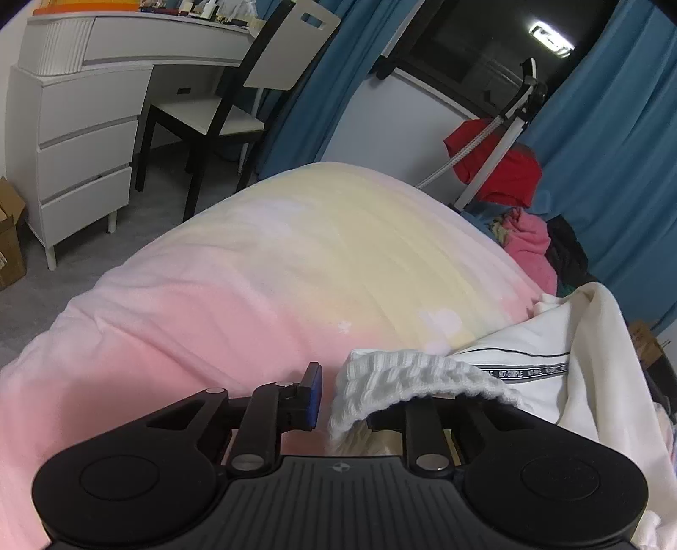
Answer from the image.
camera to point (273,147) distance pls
Looking through the camera, point (273,147) is about 156.9 cm away.

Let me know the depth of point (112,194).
The range from the camera to point (112,194) is 81.9 cm.

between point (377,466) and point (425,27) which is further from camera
Of point (377,466) and point (425,27), the more remote from the camera is point (425,27).

